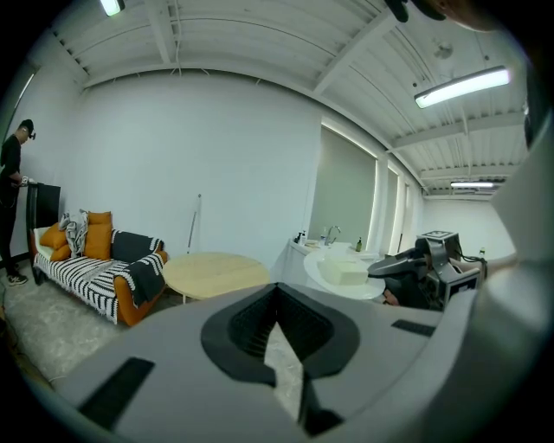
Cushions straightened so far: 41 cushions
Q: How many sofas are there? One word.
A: One
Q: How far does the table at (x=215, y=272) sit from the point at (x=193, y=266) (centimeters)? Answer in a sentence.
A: The segment joining the point at (x=193, y=266) and the table at (x=215, y=272) has a length of 14cm.
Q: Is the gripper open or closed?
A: It's open
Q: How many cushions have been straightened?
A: 41 cushions
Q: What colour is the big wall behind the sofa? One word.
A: White
